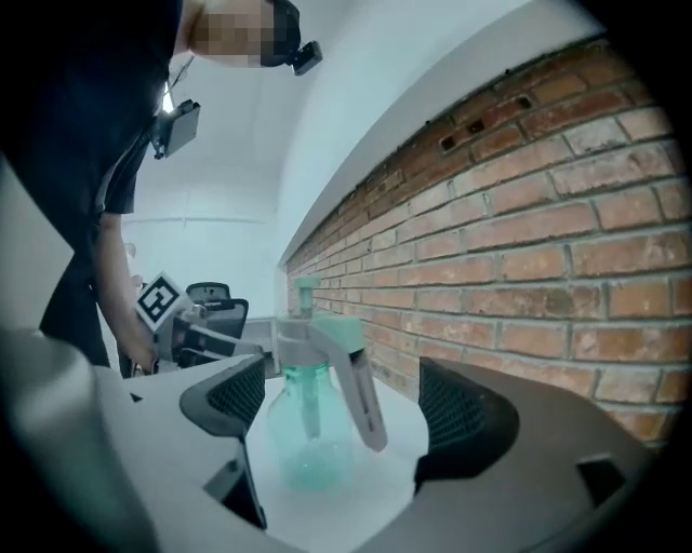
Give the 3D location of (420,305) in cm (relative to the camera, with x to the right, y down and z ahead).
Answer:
(18.9, 5.8, 37.0)

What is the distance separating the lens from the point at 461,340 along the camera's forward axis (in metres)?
0.272

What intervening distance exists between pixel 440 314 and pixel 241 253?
2.527m

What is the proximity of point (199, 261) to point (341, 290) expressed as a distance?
226.0cm

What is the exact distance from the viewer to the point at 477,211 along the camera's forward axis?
0.797 ft

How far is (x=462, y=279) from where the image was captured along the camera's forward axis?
0.916 feet

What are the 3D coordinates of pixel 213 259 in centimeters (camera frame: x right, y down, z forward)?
(-179.5, -29.9, 194.4)

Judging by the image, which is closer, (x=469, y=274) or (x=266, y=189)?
(x=469, y=274)

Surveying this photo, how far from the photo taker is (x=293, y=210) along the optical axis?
106.9 cm

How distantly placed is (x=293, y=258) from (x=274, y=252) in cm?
76.3

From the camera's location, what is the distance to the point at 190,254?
1769 mm

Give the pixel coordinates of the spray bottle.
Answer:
(307,432)

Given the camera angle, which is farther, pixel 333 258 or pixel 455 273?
pixel 333 258

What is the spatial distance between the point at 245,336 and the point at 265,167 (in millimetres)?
2764

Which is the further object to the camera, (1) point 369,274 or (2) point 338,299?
(2) point 338,299

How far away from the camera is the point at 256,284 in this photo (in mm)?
2213

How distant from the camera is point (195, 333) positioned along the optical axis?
157 mm

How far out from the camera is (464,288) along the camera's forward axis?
0.901 feet
